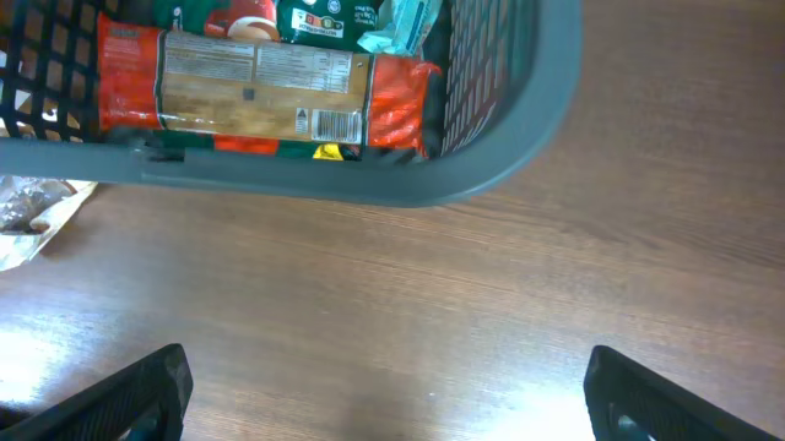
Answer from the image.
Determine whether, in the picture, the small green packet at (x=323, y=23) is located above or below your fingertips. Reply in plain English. In the picture, the small green packet at (x=323, y=23) is above the fingertips.
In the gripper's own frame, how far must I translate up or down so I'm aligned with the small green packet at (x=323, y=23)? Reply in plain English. In the end effector's frame, the vertical correction needed to align with the small green packet at (x=323, y=23) is 0.083 m up.
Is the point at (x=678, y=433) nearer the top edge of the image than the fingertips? No.
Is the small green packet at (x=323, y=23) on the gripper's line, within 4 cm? No
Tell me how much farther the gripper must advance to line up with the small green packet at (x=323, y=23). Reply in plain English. The fingertips would draw level with the small green packet at (x=323, y=23) after a forward move of 0.327 m.
